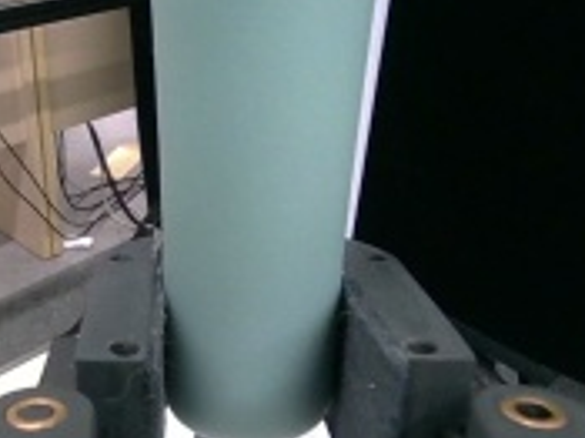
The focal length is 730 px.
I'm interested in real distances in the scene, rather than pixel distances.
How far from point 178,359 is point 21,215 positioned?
6.192ft

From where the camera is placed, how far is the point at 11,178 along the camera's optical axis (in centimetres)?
171.9

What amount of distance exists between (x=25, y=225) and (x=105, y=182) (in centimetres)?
34.5

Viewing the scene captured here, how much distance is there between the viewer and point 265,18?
0.249 feet

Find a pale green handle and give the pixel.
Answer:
[262,122]

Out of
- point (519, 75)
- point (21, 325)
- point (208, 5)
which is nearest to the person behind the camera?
point (208, 5)

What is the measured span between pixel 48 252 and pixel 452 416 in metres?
1.89

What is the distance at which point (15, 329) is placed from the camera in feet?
5.25

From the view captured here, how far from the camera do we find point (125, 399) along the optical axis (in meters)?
0.07

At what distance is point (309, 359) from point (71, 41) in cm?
170.2

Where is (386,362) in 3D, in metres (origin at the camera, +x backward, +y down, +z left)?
(-0.083, 0.016, -0.010)

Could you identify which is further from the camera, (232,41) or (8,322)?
(8,322)

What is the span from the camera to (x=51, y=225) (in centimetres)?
181.2

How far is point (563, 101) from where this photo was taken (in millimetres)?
993

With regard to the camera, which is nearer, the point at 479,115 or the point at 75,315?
the point at 479,115

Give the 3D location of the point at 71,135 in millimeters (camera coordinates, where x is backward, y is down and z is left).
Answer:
(-2185, -260, 685)

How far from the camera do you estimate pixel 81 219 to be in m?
1.98

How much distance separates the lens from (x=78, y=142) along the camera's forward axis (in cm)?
218.4
